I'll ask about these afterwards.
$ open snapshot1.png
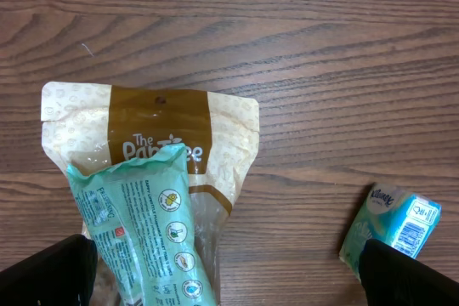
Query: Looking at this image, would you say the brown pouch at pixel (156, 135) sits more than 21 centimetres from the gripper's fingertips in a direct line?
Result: No.
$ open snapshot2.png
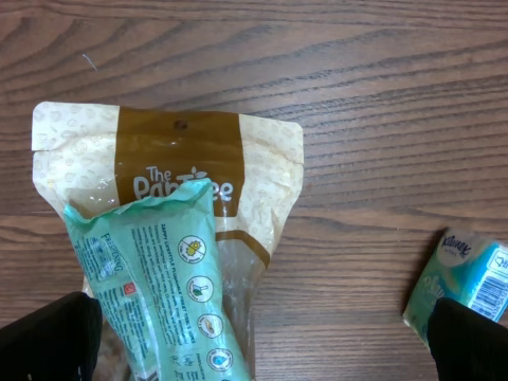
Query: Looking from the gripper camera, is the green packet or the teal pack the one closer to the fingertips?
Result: The green packet.
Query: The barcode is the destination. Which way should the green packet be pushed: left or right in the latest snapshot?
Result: Right.
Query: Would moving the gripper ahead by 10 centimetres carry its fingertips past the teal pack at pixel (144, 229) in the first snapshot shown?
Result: Yes.
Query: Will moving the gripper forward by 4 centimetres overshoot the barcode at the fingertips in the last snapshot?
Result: No.
